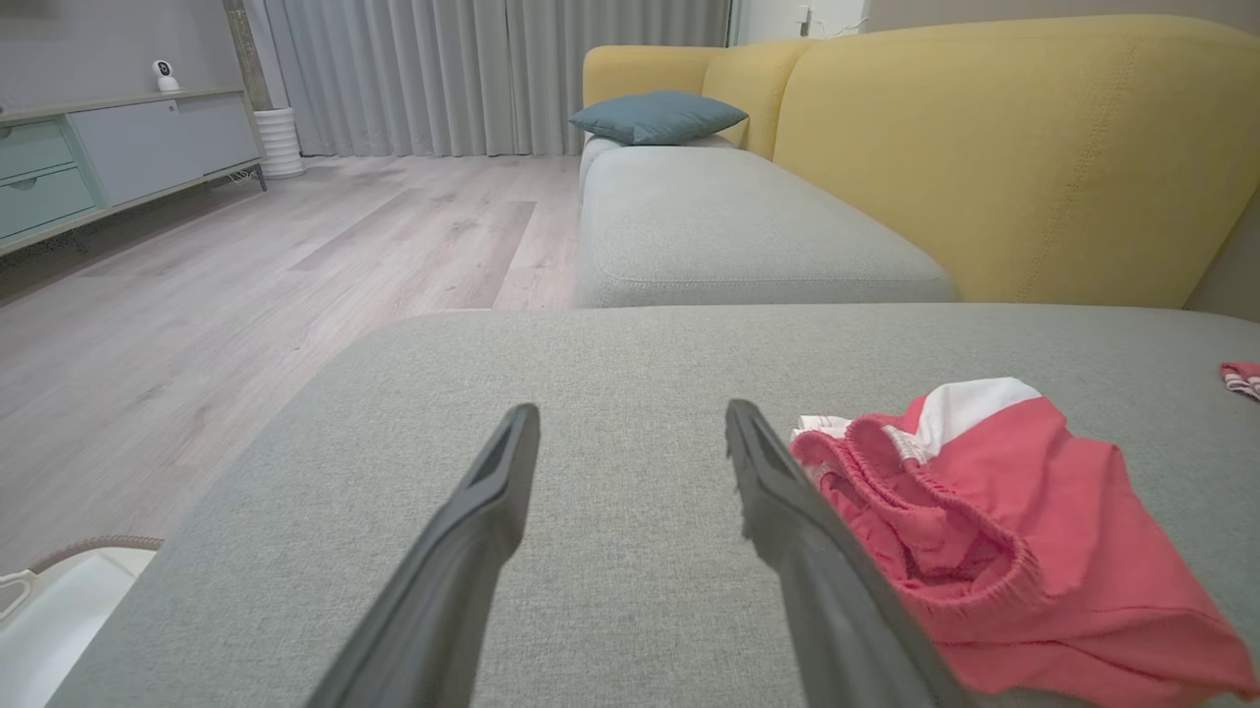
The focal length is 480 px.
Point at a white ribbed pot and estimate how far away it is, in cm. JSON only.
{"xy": [278, 131], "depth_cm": 264.3}
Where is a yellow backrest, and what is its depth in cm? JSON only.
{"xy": [1043, 141], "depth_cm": 59.7}
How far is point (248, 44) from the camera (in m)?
2.533
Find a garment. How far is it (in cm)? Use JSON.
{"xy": [1047, 524], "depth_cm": 20.6}
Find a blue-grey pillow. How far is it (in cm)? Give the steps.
Pixel: (662, 116)
Edge pixels: (570, 118), (744, 118)
Size in the image = 744 − 570 = 174 px
Real size ≈ 63.9 cm
Depth = focal length × real size ÷ size in the image = 480 × 63.9 ÷ 174 = 176.3 cm
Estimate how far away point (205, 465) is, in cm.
81.0
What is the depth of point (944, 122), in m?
0.778
